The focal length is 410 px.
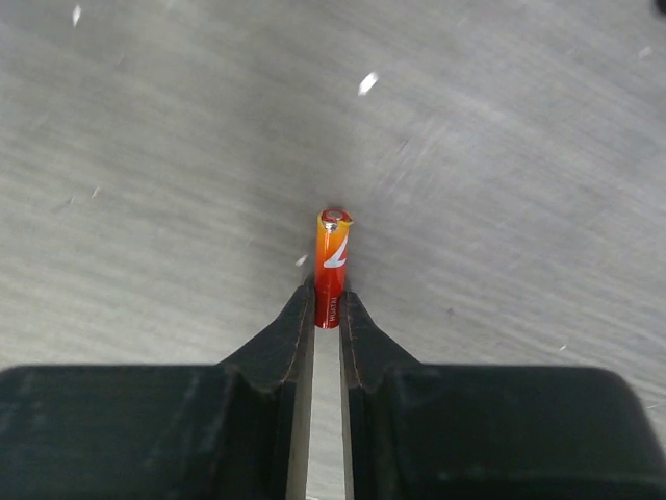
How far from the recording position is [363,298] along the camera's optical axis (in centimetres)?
15.3

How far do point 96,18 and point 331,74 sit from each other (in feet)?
0.21

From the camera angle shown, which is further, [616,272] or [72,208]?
[616,272]

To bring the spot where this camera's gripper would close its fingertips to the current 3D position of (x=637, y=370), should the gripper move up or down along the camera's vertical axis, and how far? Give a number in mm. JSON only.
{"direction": "down", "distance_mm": 35}

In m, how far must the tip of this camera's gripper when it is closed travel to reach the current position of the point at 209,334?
0.05

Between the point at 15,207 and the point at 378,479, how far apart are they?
5.54 inches

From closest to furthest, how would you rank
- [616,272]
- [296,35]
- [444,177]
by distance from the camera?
1. [296,35]
2. [444,177]
3. [616,272]

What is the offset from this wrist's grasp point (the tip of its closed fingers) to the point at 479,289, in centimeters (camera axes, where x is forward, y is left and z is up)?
(0.4, -5.7, 0.3)

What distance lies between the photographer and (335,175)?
0.13 m

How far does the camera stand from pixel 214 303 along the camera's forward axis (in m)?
0.15

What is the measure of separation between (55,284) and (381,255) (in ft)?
0.38

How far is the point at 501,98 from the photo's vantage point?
0.401 ft

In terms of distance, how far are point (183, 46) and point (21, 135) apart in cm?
5.7

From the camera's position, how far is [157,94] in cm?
11.7

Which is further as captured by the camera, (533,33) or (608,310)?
(608,310)

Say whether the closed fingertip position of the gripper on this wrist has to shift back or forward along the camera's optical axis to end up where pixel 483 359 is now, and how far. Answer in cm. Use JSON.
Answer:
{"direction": "forward", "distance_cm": 2.1}

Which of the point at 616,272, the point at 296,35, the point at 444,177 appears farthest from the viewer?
the point at 616,272

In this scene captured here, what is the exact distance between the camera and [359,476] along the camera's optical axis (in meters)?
0.07

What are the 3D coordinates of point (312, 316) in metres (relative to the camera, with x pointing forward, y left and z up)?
(0.123, 0.007, -0.020)

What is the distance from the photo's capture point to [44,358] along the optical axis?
0.16m

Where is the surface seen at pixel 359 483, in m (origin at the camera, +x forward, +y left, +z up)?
(0.070, -0.004, -0.040)

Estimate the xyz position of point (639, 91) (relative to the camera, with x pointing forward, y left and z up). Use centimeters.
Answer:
(12.3, -9.3, 4.8)

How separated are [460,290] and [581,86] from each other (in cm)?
7.7

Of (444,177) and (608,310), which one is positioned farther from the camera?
(608,310)

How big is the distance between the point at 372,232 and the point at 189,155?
6.4cm

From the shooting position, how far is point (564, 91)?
12.2cm

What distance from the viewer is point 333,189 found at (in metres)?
0.13
